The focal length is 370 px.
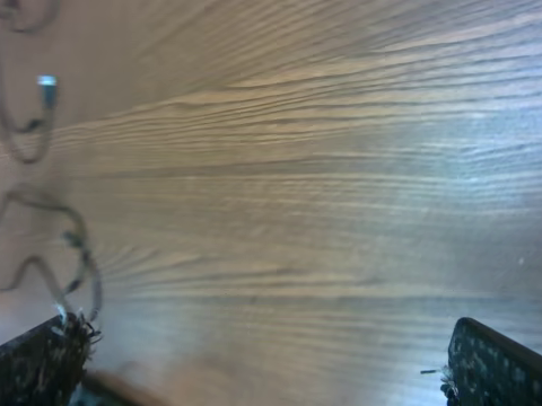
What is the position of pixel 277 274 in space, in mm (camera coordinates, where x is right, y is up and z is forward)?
(5, -62, 319)

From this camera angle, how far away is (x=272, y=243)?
318mm

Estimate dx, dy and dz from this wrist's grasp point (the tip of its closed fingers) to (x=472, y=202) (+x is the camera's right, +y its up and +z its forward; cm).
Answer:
(12.4, 3.5, 12.9)

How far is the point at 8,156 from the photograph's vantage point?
25.91 inches

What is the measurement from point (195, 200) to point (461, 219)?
243mm

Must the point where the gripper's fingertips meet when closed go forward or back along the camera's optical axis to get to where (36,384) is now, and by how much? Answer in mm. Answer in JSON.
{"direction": "back", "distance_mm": 21}

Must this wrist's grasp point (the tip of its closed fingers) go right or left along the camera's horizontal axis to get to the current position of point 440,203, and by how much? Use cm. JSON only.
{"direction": "right", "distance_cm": 10.9}

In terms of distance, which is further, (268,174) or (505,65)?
(268,174)

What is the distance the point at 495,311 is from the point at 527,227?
2.17 inches

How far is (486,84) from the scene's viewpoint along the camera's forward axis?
8.43 inches

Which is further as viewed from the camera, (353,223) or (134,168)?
(134,168)

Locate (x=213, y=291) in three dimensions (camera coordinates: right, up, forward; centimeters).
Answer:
(-5.7, -8.8, 36.8)

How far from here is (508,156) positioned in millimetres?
211

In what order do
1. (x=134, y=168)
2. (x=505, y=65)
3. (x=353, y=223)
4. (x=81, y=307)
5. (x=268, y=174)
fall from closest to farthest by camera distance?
(x=505, y=65) < (x=353, y=223) < (x=268, y=174) < (x=134, y=168) < (x=81, y=307)

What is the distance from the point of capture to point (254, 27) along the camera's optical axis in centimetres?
31.1

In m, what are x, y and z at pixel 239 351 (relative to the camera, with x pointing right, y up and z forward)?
(-0.030, -0.143, 0.353)

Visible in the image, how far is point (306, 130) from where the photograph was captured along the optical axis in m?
0.290

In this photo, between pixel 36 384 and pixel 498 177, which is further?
pixel 498 177

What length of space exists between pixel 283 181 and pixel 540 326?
0.196 meters

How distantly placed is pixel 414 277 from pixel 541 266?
0.236ft

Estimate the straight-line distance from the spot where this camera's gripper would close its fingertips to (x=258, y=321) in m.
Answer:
0.252

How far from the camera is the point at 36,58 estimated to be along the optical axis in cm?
56.3

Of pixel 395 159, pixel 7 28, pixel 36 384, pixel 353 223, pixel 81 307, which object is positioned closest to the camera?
pixel 36 384

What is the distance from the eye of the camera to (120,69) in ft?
1.419

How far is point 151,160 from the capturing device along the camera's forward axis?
40.9cm

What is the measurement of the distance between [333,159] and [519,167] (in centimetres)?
11.9
